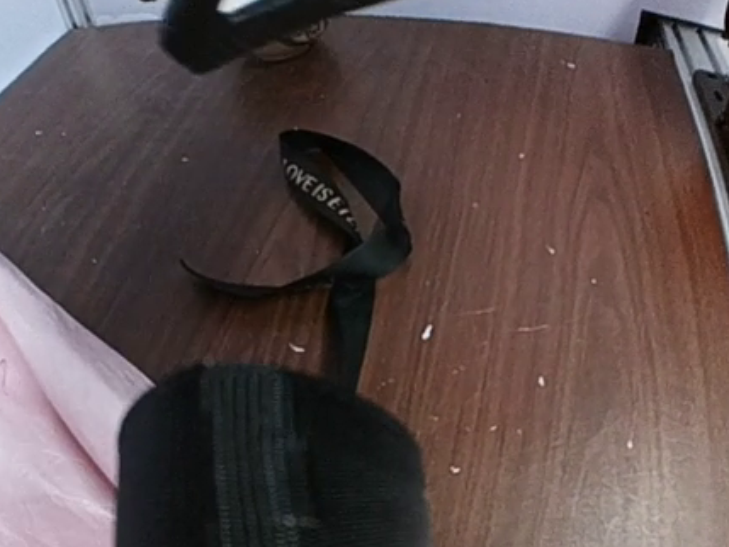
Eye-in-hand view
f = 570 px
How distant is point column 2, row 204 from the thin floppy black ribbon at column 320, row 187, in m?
0.274 metres
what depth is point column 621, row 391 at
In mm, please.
264 millimetres
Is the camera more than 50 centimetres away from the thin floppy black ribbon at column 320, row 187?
nope
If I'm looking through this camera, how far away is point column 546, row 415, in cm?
26.0 centimetres
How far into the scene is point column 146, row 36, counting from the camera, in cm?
57.2 centimetres
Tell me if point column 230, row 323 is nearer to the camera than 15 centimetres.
nope
